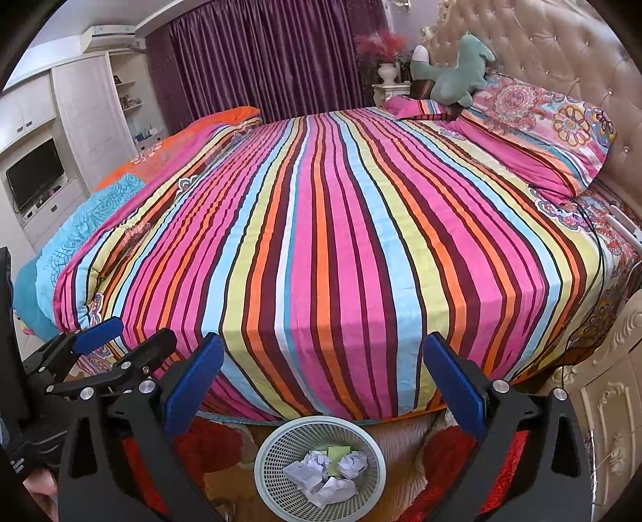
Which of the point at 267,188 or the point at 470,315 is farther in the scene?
the point at 267,188

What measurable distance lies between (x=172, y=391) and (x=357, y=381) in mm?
324

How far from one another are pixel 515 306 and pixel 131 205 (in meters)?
0.944

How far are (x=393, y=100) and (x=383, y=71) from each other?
2.496ft

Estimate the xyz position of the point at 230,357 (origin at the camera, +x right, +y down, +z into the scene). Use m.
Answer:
(-0.140, 0.137, 0.327)

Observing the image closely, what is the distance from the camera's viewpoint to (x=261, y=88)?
7.682ft

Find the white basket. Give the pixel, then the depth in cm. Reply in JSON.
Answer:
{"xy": [269, 454], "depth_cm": 39.0}

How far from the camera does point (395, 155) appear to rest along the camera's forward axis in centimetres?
63.4

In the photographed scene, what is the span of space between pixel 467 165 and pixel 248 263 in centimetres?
59.8

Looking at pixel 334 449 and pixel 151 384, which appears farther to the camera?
pixel 334 449

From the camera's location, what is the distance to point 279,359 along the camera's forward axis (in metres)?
0.319

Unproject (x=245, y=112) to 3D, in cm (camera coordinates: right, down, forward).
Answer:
(-54.3, -104.7, 139.3)

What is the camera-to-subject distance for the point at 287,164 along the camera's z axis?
69.6cm

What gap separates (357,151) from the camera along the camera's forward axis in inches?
27.27

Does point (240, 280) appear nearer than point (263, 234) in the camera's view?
Yes

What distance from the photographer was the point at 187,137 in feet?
2.845

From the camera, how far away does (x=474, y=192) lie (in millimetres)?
434

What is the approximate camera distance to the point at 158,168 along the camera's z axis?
2.341 feet
